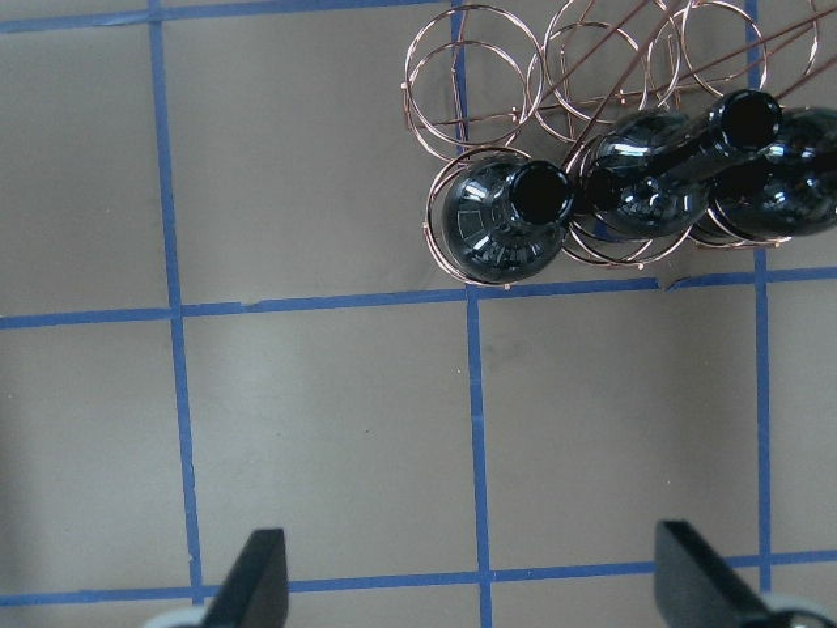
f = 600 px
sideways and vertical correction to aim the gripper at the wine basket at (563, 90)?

101 mm right, 207 mm up

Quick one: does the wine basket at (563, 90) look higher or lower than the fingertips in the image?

higher

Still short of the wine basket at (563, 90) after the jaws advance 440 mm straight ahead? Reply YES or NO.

NO

